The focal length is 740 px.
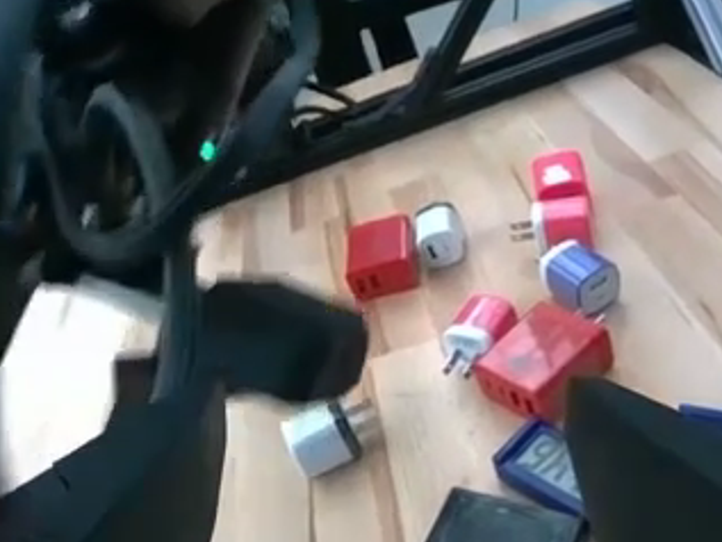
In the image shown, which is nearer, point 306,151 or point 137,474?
point 137,474

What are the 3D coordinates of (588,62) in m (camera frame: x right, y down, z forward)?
(0.205, -0.188, 0.674)

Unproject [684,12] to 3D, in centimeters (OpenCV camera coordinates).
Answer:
(27.3, -21.9, 63.2)

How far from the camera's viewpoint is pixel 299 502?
1.267 feet

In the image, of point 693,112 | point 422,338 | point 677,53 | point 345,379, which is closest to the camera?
point 345,379

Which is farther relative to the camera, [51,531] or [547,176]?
[547,176]

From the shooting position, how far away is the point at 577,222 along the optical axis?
45.9 centimetres

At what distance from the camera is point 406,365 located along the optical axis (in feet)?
1.457

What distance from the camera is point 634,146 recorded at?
552 millimetres

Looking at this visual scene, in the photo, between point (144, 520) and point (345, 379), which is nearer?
point (144, 520)

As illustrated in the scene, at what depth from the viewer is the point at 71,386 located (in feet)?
1.770

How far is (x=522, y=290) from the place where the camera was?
0.464 metres

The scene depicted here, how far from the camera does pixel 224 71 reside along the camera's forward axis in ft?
0.710

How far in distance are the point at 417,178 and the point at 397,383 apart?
9.26 inches

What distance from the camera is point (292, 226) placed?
24.55 inches

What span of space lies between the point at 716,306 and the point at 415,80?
362 mm

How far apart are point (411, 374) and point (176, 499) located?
1.177 feet

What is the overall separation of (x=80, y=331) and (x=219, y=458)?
542 millimetres

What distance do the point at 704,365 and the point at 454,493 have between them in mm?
143

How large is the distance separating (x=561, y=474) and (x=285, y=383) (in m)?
0.185

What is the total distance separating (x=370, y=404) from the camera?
42.6cm

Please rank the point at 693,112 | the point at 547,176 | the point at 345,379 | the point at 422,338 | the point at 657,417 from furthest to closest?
the point at 693,112, the point at 547,176, the point at 422,338, the point at 345,379, the point at 657,417

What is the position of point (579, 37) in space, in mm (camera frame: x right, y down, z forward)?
(203, -218, 696)
